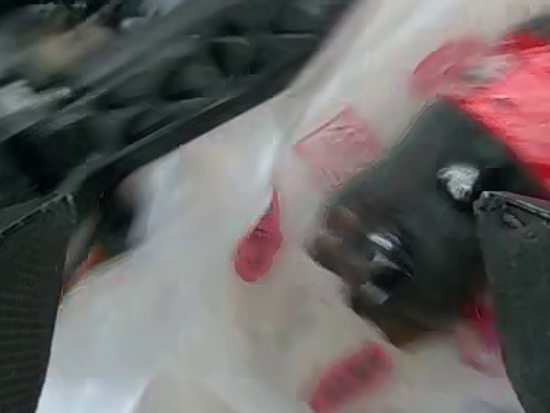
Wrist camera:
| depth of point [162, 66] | 12 cm |
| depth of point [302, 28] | 13 cm |
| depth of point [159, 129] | 11 cm |
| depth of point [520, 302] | 9 cm |
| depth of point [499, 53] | 15 cm |
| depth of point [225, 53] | 12 cm |
